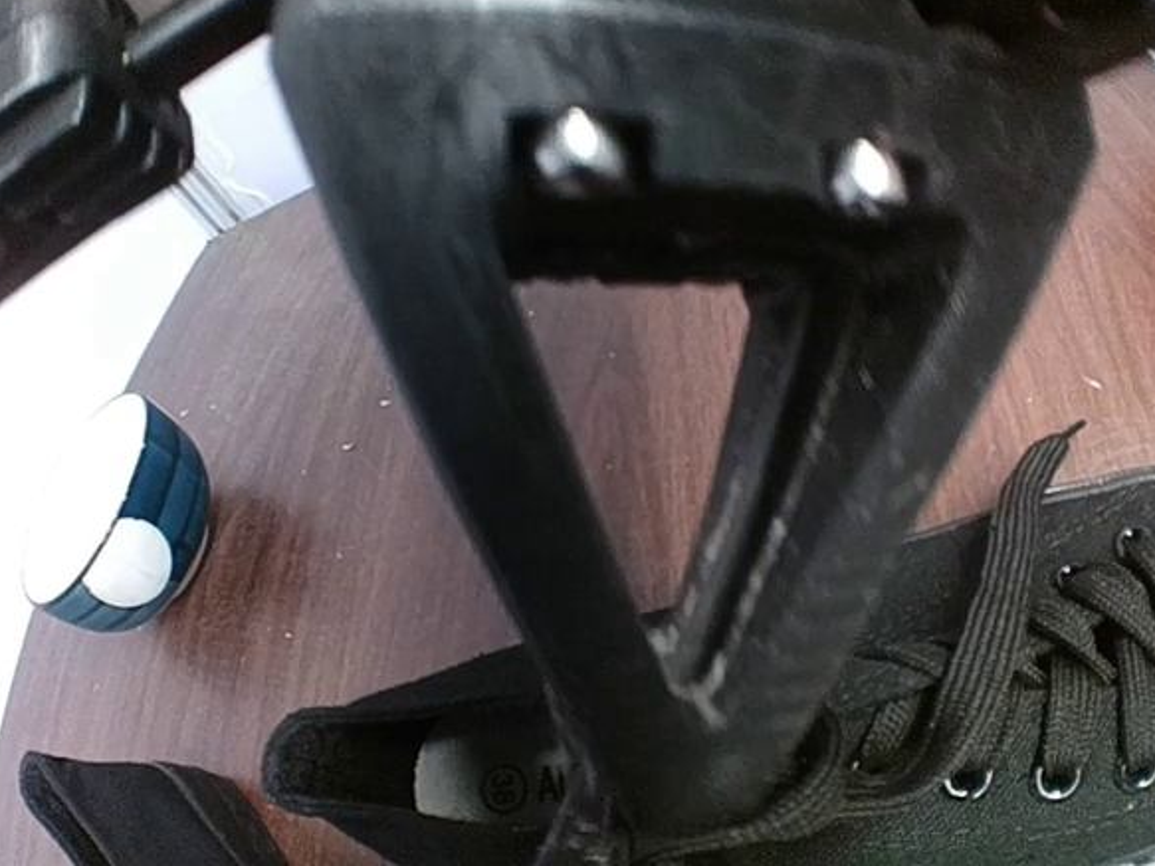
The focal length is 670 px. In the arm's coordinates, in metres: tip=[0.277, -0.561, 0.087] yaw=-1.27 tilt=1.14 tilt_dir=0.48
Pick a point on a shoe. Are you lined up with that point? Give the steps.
Shoe: pixel (1041, 702)
Going straight down, the gripper lands at: (743, 794)
Gap right in the image: about 0.066 m
Gap up in the image: about 0.003 m
Image right, in the arm's axes = (cos(yaw), sin(yaw)) = (cos(-1.27), sin(-1.27)) = (0.296, -0.955)
Image up, in the arm's axes = (-sin(yaw), cos(yaw)) = (0.955, 0.296)
Move = gap right * image right + gap up * image up = 0.066 * (0.296, -0.955) + 0.003 * (0.955, 0.296) = (0.022, -0.062) m
Goal = tip + move = (0.277, -0.561) + (0.022, -0.062) = (0.299, -0.623) m
Distance to move = sqrt(0.022^2 + (-0.062)^2) = 0.066 m
Lined up (within 0.02 m)? 0.066 >= 0.02, so no
